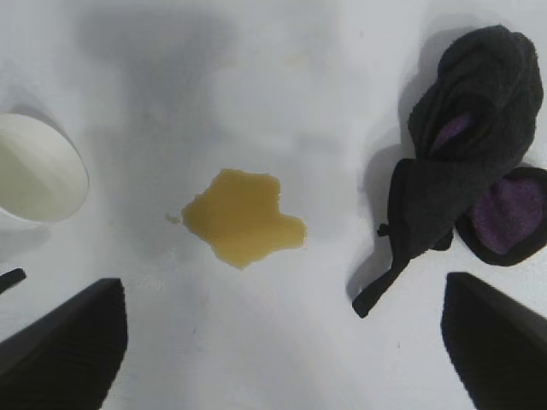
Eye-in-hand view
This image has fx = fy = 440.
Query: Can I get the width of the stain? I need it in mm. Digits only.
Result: 59
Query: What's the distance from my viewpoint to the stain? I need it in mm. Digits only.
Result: 270
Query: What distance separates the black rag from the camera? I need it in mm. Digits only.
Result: 196
